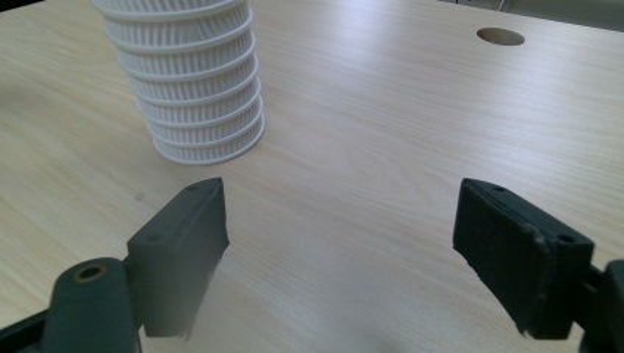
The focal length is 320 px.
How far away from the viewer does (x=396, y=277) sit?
15.1 centimetres

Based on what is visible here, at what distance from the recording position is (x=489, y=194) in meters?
0.086

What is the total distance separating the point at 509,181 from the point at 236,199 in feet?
0.544

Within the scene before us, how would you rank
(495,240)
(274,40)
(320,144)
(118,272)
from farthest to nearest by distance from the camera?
(274,40) → (320,144) → (495,240) → (118,272)

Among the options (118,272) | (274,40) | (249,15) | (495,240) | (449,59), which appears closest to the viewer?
(118,272)

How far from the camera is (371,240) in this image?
165 millimetres

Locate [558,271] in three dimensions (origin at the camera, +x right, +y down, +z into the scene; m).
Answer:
(0.051, 0.020, 0.066)

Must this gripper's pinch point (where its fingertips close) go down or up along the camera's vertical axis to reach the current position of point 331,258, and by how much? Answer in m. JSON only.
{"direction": "down", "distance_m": 0.034}

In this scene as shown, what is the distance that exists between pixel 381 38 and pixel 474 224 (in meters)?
0.303

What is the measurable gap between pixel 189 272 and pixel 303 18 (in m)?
0.379

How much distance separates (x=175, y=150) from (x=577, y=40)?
0.423m

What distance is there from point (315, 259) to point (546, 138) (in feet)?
0.628

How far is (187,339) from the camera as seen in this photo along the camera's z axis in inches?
5.07

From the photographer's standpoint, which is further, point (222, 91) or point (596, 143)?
point (596, 143)

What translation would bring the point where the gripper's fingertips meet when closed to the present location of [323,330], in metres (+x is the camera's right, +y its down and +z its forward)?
(-0.004, 0.058, 0.021)

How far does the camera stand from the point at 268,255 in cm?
15.9

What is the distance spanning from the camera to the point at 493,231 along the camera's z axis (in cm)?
8.2

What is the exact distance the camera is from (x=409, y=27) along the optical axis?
0.368 m

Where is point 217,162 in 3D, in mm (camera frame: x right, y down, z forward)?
(-60, -9, 203)

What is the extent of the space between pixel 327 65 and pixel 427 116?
0.361 ft

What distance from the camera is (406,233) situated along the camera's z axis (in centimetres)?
16.8

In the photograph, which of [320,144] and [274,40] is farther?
[274,40]

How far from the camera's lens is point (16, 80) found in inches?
11.08

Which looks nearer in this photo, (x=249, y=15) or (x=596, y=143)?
(x=249, y=15)

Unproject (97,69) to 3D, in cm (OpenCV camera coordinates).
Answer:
(-19.8, -9.9, 29.4)

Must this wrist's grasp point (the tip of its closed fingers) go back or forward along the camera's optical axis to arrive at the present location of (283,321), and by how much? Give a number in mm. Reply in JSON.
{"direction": "forward", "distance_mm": 24}

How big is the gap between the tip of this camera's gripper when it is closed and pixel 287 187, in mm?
82
